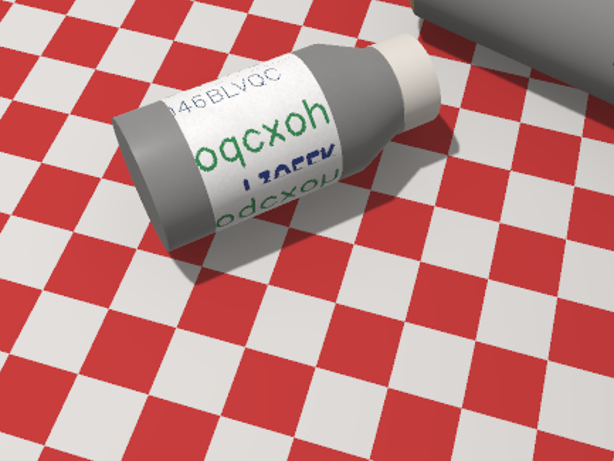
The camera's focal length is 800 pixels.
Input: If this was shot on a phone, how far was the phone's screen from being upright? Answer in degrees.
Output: 59 degrees.
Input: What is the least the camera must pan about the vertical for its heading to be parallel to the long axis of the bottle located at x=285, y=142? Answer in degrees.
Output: 62 degrees.
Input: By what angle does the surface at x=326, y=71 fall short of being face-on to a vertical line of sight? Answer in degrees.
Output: 4 degrees.
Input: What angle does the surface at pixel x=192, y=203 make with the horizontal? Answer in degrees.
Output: 63 degrees.
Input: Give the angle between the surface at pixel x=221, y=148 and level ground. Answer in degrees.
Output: 32 degrees.
